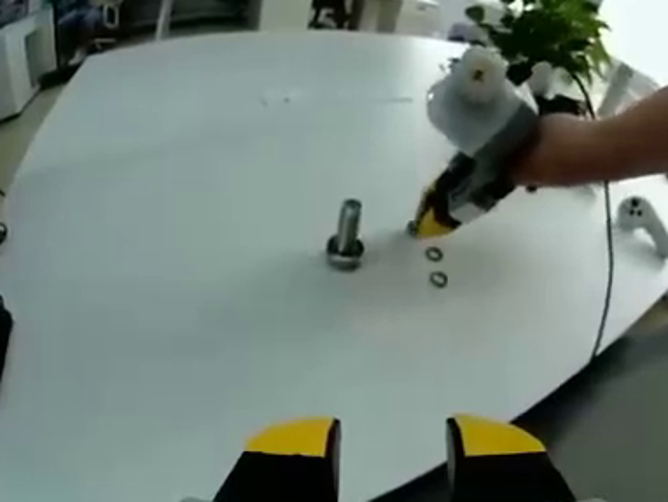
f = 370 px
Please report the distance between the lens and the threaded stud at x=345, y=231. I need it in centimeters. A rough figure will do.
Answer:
I'd estimate 33 cm.
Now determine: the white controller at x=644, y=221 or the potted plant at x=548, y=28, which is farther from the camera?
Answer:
That would be the potted plant.
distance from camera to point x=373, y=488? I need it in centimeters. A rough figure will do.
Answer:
It's about 22 cm away.
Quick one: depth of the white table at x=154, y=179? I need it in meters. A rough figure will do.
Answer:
0.43 m or so.
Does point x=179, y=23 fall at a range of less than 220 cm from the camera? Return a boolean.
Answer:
false
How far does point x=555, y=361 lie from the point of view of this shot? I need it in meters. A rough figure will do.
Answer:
About 0.30 m.
